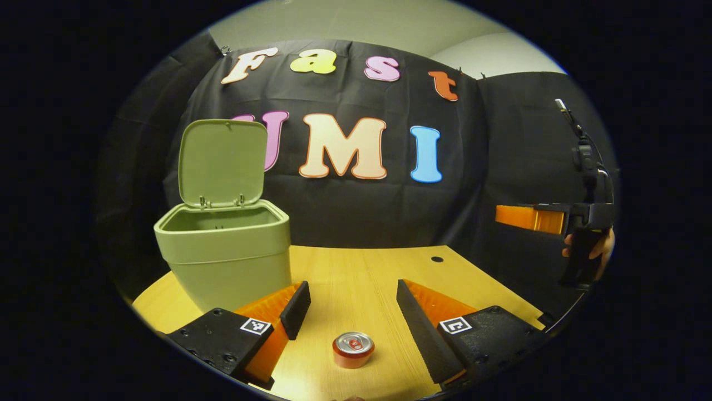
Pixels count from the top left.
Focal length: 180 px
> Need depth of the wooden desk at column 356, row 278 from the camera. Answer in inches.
Relative to the camera, the wooden desk at column 356, row 278 sits at a depth of 19.1 inches.
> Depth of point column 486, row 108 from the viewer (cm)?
The distance between the lens and point column 486, row 108 is 70.1 centimetres.
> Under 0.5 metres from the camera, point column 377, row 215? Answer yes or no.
No
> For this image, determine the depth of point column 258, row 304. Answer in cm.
The estimated depth of point column 258, row 304 from the camera is 8.8 centimetres.
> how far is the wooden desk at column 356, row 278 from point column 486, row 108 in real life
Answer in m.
The vector from point column 486, row 108 to the wooden desk at column 356, row 278 has a length of 1.219 metres.
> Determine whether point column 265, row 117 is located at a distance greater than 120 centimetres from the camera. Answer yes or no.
No
